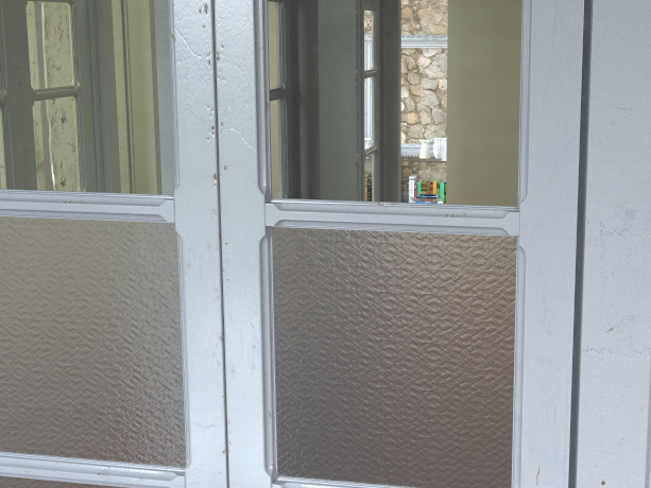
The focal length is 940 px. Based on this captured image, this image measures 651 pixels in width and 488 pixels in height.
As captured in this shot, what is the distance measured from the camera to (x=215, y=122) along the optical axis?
53.3 inches

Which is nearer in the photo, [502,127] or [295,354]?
[502,127]

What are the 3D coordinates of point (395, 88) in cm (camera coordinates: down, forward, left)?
(-22, 129, -10)

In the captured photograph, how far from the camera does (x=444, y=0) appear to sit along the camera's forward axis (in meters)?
1.25

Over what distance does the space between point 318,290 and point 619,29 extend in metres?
0.56

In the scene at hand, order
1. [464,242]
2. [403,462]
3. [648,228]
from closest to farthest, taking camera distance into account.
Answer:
1. [648,228]
2. [464,242]
3. [403,462]

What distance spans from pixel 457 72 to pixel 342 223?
27cm

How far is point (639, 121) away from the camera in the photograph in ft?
3.91

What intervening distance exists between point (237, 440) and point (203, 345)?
0.16 m

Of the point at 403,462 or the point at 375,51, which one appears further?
the point at 403,462

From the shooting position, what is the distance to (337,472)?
4.74ft

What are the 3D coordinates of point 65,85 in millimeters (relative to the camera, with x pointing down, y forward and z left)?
(-236, 1416, 384)

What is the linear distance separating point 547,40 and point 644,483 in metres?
0.63

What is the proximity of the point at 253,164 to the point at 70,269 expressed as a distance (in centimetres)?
35

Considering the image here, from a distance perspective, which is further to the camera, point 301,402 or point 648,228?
point 301,402

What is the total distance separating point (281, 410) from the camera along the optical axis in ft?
4.74

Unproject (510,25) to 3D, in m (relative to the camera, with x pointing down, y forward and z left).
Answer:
(-0.29, 1.23, -0.25)

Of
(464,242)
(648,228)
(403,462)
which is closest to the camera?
(648,228)

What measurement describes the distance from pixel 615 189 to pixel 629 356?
0.23 meters

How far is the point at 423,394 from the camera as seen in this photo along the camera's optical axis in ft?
4.53

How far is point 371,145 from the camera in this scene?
1318mm

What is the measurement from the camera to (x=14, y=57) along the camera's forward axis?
4.68 feet

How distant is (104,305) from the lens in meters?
1.48
